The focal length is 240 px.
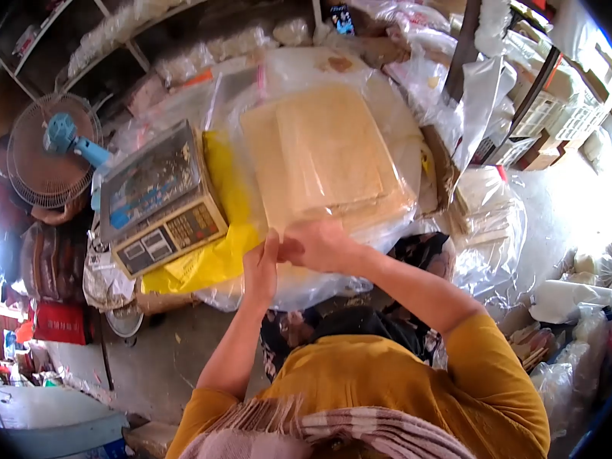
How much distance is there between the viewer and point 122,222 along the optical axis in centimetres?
44.2

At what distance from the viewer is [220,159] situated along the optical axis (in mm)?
546

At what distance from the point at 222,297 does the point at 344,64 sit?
78.8 cm

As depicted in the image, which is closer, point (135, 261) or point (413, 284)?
point (413, 284)

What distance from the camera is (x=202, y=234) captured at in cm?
48.3

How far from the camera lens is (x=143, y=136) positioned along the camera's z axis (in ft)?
1.89

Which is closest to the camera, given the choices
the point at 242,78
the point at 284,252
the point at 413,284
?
the point at 413,284

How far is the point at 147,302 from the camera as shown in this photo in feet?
1.76

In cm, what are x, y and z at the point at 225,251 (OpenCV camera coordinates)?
(-16.0, 4.5, 45.0)

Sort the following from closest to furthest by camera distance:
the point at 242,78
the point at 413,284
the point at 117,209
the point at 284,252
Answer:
the point at 413,284 → the point at 284,252 → the point at 117,209 → the point at 242,78

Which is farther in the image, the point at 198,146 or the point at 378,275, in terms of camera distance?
the point at 198,146

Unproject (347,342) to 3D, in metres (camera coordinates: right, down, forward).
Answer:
(0.080, 0.217, 0.410)

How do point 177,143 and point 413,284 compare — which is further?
point 177,143

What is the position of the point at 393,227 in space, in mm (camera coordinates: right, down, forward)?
(192, -4, 491)

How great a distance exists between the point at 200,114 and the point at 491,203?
1.03 metres

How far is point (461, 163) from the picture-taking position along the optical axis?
15.99 inches

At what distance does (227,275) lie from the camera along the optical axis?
0.46m

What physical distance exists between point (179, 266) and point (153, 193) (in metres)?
0.18

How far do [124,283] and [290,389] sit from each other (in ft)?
1.97

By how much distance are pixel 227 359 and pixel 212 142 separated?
53.0 centimetres

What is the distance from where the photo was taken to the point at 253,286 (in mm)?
315

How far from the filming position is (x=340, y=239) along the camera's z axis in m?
0.30

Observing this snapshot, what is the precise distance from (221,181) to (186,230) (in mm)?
149
